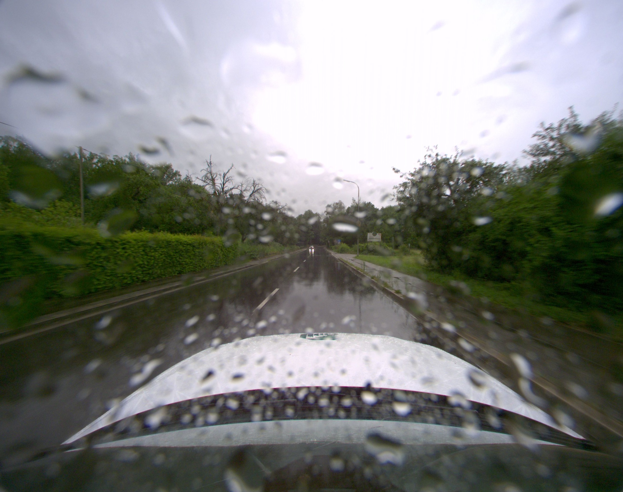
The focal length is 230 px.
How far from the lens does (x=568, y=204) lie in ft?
14.8

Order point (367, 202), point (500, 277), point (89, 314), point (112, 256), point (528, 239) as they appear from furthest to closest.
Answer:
point (367, 202)
point (112, 256)
point (500, 277)
point (89, 314)
point (528, 239)

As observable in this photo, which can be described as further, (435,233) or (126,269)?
(435,233)

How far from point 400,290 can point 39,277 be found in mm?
9664

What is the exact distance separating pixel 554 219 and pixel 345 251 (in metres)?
36.3

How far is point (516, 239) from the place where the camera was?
589 centimetres

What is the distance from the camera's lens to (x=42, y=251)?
6.00 meters

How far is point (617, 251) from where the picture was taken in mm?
3680

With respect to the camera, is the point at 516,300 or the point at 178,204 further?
the point at 178,204

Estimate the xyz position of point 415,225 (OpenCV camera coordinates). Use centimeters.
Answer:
(469, -86, 1096)

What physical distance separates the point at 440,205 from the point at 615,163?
570cm

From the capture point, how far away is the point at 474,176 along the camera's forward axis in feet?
30.7

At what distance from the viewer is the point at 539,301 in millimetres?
5096

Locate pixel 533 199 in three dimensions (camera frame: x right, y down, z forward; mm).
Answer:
(5439, -1112, 5811)

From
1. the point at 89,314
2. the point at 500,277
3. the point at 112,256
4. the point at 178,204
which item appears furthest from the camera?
the point at 178,204

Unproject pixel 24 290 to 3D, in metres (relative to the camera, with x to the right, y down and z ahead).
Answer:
(-7.03, 1.08, 5.62)

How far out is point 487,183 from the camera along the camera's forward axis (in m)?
9.37

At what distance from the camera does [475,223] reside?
7298mm

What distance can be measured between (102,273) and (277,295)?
5912 mm

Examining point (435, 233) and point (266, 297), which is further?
point (435, 233)

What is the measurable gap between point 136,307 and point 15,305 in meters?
3.69

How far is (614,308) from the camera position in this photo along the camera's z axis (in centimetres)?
382

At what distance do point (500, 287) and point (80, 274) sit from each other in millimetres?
12165
